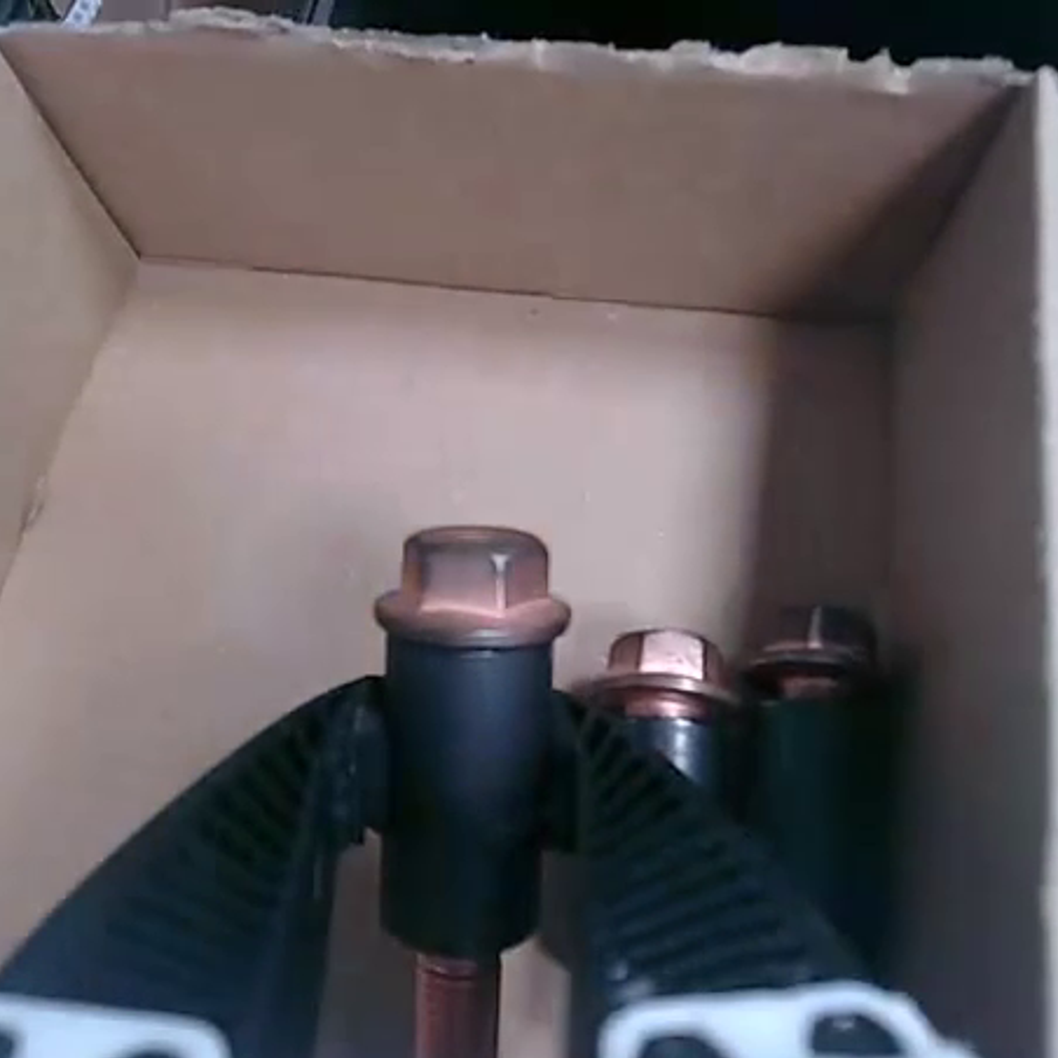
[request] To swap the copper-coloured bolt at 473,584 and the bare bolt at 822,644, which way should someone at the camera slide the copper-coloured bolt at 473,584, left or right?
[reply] Right
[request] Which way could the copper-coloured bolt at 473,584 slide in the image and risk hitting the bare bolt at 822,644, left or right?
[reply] Right
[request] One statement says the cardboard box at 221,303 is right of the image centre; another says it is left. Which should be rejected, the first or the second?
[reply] The first
